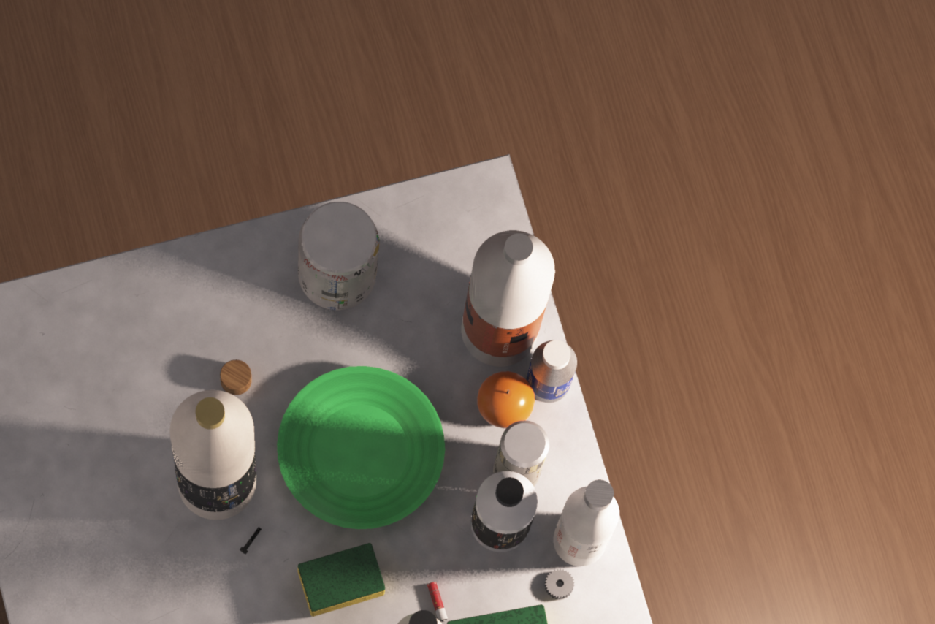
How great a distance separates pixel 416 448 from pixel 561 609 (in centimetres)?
24.3

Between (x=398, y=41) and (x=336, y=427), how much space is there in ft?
3.157

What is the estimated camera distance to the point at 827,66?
14.226 feet

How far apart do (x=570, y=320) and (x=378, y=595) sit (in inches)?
34.04

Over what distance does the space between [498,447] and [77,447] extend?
1.564ft

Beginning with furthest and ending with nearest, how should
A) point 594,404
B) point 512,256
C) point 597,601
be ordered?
point 594,404, point 597,601, point 512,256

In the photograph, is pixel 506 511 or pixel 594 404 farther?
pixel 594 404

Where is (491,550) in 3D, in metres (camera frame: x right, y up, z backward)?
(0.027, -0.267, -3.468)

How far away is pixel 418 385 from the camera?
3.519 meters

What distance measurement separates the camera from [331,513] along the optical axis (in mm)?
3454

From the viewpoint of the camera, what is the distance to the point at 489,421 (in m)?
3.476

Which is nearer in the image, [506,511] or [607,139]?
[506,511]

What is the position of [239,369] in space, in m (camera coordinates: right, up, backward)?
(-0.257, -0.064, -3.487)

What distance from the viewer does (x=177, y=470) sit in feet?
10.947

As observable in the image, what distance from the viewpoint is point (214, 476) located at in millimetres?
3261

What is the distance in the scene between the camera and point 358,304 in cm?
353.5

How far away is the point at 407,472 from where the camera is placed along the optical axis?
3.483 meters
